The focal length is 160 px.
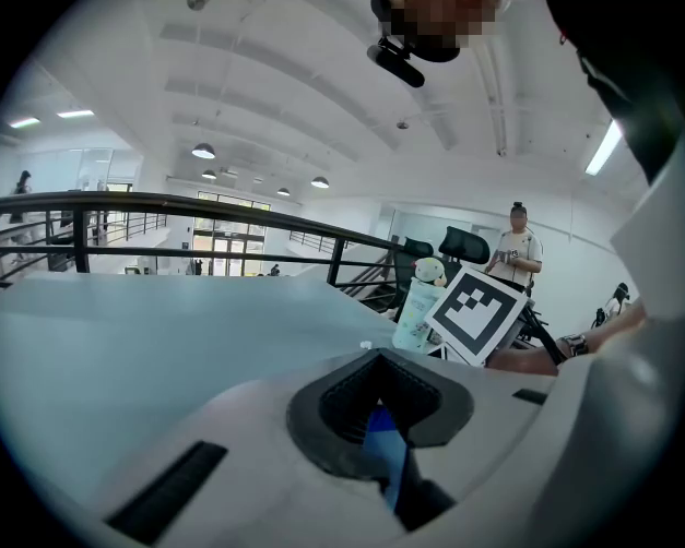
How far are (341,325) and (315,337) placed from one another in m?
0.10

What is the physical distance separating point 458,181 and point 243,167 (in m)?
6.33

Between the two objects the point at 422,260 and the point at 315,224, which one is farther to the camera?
the point at 315,224

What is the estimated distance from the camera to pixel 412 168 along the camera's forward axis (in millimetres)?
3579

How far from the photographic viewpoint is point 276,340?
304mm

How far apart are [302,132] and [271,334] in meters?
4.83

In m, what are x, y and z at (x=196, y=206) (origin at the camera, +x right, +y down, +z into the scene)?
(-0.595, -0.271, 0.502)

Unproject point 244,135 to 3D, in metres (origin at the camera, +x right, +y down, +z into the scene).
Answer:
(-2.643, -3.733, 3.193)

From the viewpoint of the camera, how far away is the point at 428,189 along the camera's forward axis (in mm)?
3365

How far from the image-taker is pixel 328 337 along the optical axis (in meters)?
0.36

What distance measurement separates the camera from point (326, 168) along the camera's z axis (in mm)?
5168

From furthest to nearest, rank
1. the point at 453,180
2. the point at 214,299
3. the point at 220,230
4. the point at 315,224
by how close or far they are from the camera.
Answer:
the point at 220,230, the point at 453,180, the point at 315,224, the point at 214,299

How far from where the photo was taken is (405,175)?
12.216 feet

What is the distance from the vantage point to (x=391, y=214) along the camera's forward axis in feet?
16.10

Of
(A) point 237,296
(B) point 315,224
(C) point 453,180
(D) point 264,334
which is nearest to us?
(D) point 264,334

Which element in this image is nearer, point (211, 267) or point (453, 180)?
point (453, 180)

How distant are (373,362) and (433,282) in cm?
28.5

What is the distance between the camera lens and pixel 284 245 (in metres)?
6.32

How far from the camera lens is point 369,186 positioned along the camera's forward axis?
4.54m

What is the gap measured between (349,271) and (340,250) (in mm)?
2455

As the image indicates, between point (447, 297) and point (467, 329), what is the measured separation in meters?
0.03

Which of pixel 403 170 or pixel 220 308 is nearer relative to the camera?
pixel 220 308

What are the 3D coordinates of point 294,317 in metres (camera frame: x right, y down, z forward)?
(-0.123, 0.112, 0.407)
